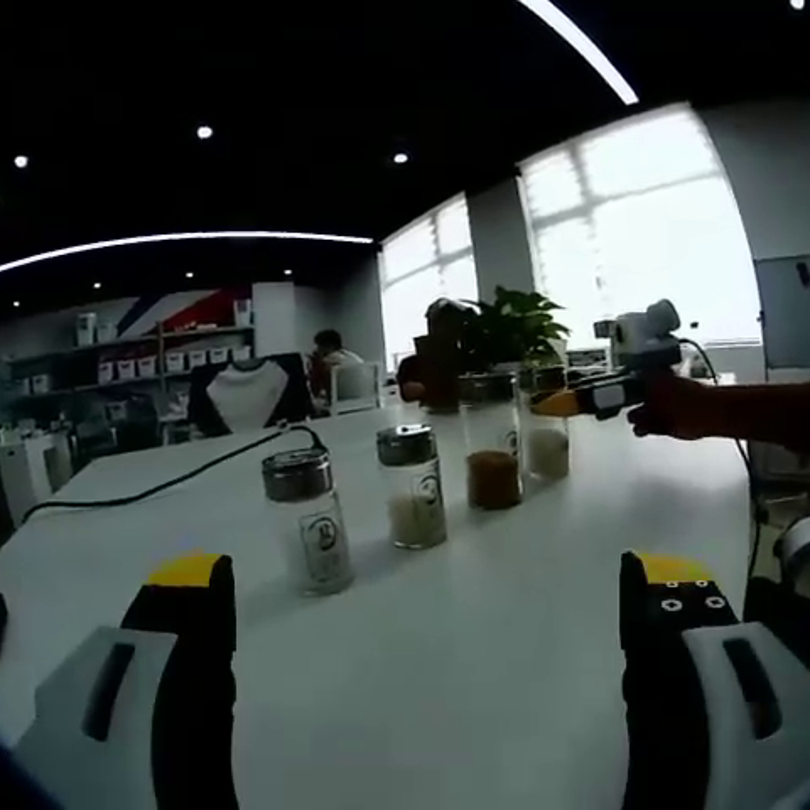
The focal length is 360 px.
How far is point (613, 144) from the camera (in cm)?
189.5
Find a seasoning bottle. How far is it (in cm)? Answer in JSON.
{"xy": [488, 395], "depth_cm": 30.4}
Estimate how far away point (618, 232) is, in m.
2.08
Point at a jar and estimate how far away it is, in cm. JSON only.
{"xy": [409, 463], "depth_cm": 24.8}
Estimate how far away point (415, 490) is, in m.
0.25
